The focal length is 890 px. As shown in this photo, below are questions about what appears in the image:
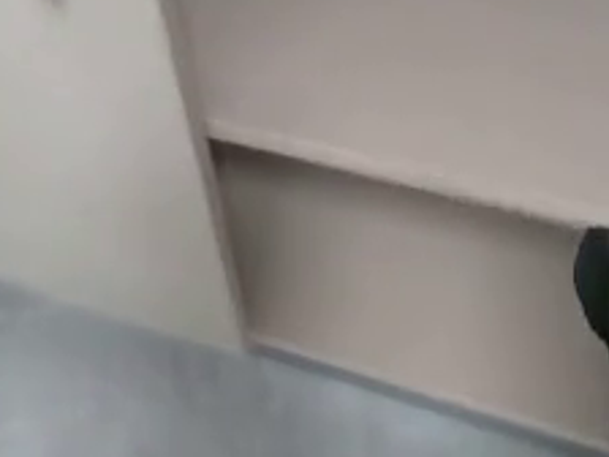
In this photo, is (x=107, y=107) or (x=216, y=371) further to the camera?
(x=216, y=371)

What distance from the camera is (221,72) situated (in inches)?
21.92

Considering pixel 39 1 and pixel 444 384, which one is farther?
pixel 444 384

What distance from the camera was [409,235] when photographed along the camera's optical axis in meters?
0.786

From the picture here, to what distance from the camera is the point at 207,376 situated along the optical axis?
0.861m

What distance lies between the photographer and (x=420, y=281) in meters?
0.764

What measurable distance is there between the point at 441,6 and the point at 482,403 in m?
0.311

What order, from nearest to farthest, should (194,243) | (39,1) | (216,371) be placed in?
(39,1) < (194,243) < (216,371)

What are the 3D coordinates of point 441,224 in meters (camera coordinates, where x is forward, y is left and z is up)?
(0.789, -0.114, 0.003)

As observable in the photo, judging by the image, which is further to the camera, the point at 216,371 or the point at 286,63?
the point at 216,371

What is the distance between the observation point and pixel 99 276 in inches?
28.52

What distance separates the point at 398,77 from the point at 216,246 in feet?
0.543

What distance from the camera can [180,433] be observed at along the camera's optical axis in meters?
0.834

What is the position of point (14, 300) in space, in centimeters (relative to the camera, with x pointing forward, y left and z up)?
(91.6, 30.9, -7.6)

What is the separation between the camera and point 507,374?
0.722 m

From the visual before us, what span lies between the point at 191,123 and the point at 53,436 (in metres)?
0.462

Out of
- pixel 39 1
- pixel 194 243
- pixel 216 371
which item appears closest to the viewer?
pixel 39 1

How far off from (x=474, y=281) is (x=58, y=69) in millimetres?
409

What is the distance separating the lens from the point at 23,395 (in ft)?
2.833

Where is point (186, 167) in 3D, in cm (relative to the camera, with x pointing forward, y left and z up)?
(53.3, 7.2, 3.7)

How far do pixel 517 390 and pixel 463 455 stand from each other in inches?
4.79

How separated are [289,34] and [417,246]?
10.76 inches

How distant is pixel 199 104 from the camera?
517 millimetres
